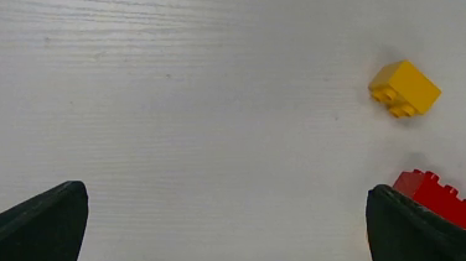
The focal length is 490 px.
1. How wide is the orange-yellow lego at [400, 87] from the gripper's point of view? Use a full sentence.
The orange-yellow lego at [400, 87] is roughly 4.0 cm across.
